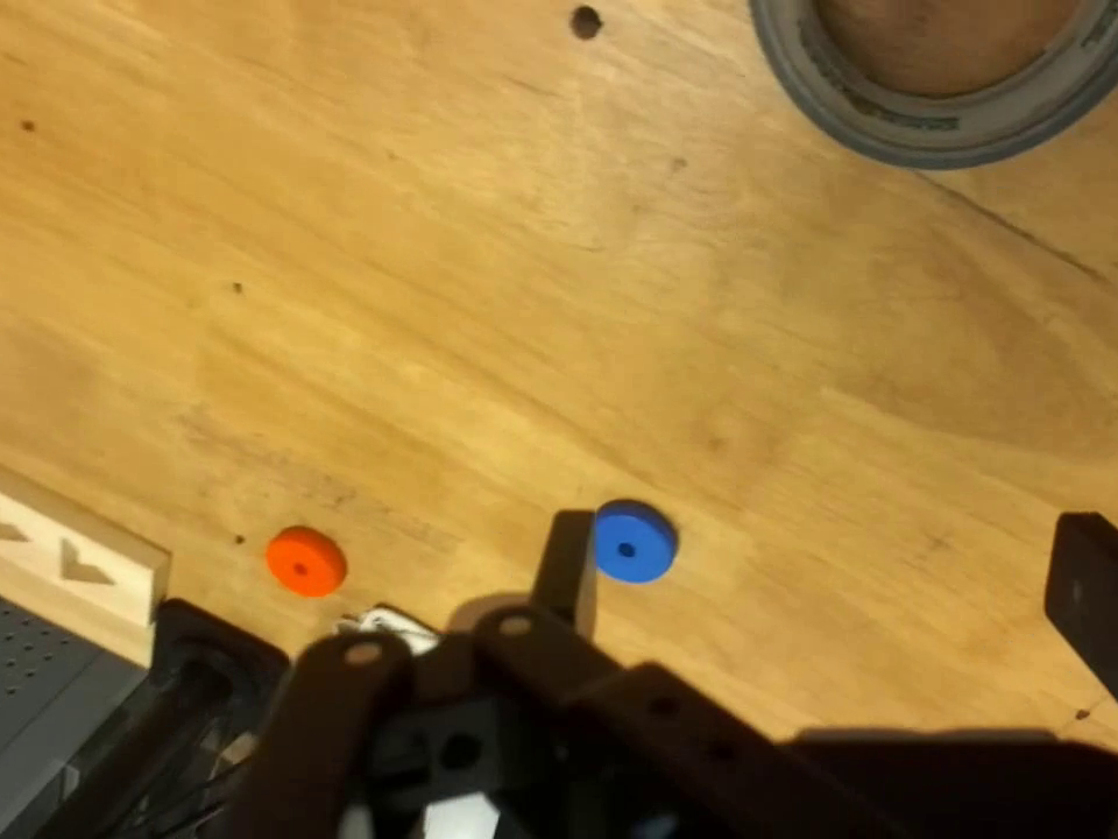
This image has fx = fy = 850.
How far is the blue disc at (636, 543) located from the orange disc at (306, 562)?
17.4 centimetres
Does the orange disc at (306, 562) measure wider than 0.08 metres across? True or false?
false
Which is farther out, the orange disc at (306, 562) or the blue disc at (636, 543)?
The orange disc is deeper.
